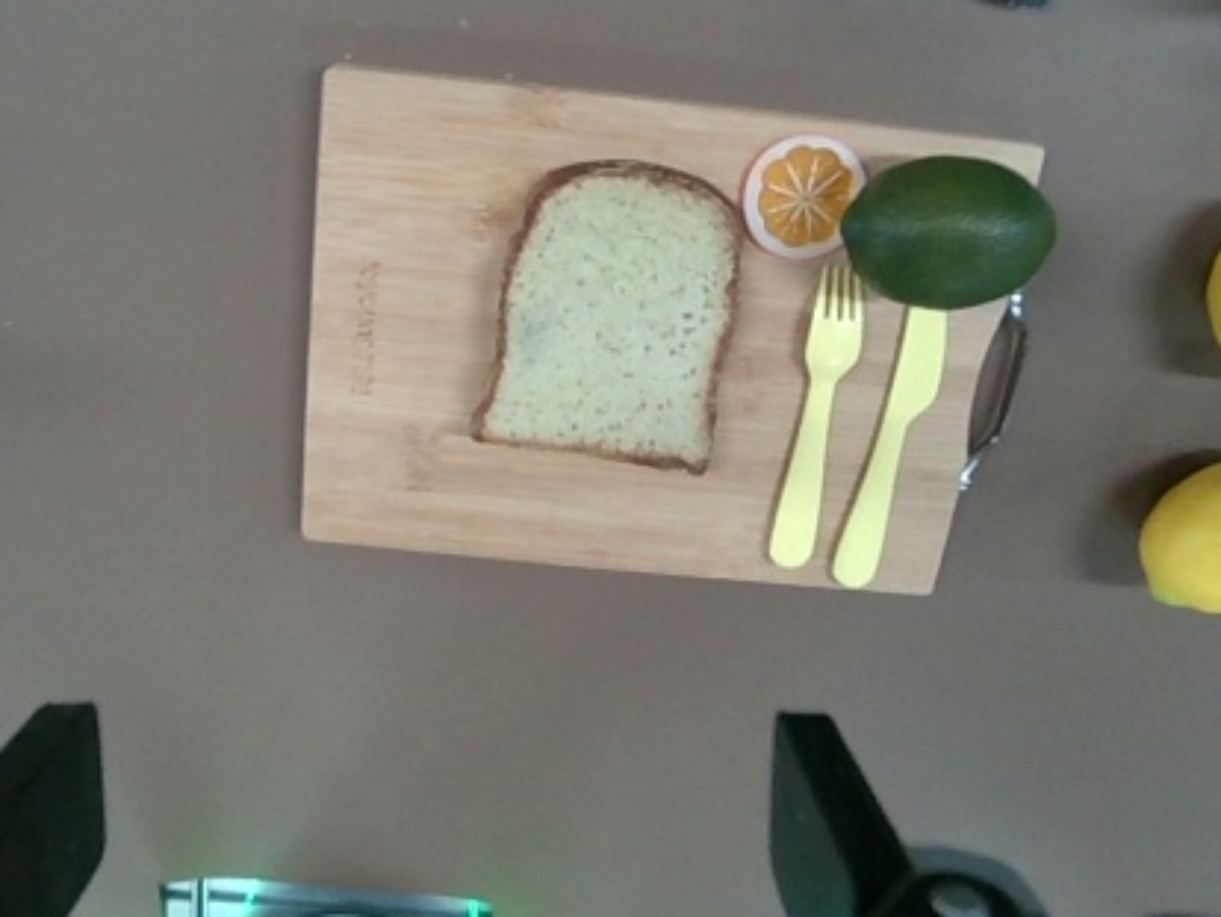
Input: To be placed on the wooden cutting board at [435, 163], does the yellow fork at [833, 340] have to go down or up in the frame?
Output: up
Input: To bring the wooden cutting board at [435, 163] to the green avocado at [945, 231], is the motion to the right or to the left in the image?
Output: right
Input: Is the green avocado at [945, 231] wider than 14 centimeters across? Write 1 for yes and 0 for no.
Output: 0
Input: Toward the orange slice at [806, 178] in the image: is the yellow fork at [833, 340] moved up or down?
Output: up
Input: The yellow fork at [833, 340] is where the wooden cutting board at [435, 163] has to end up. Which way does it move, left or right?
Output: right
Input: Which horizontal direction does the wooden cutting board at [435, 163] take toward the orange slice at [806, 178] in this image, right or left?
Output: right
